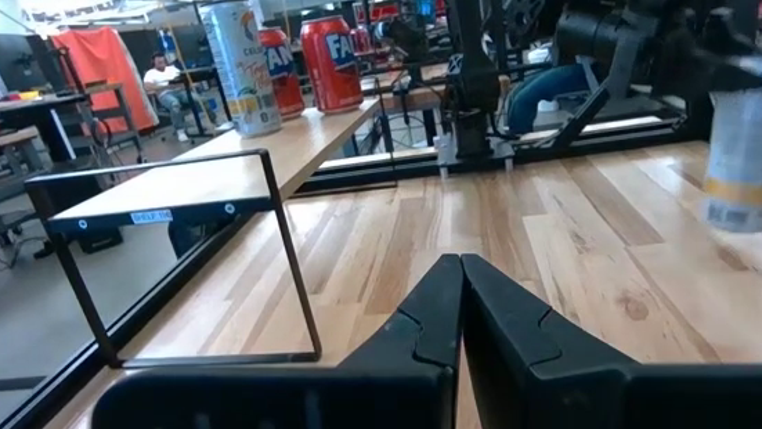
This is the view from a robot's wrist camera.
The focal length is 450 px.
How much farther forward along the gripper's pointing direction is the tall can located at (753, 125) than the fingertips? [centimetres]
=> 27.2 centimetres.
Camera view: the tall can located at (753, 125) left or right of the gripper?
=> Right.
